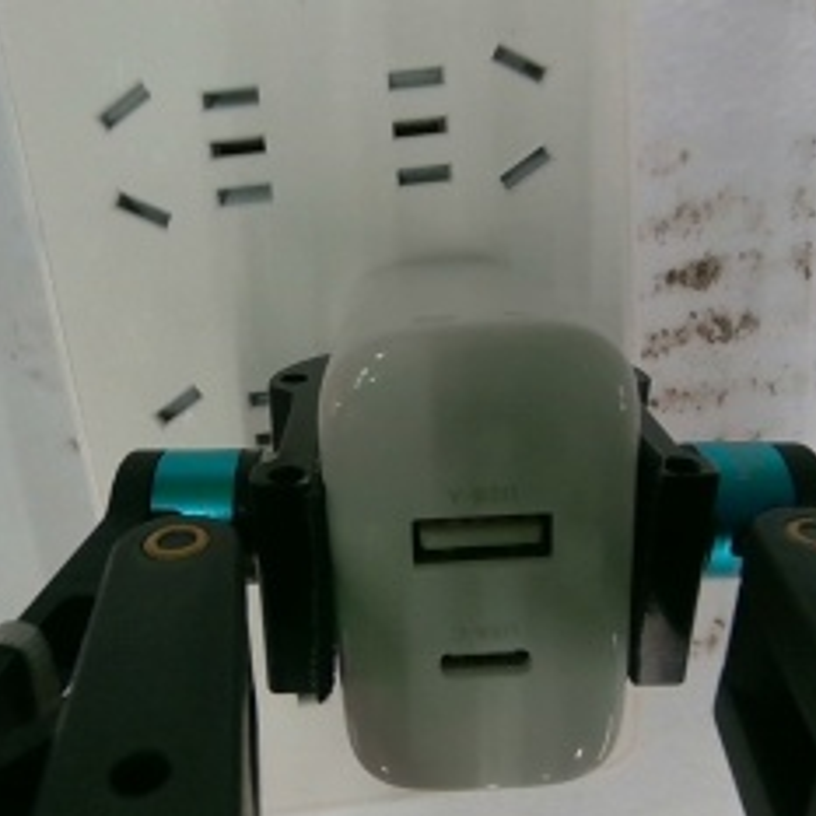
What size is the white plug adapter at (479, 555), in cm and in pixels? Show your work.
True span ≈ 6.9 cm
Edge pixels: (479, 260), (479, 786)
Span in pixels = 786 − 260 = 526 px
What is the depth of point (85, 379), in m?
0.112
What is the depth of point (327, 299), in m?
0.111
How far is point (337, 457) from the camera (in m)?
0.079
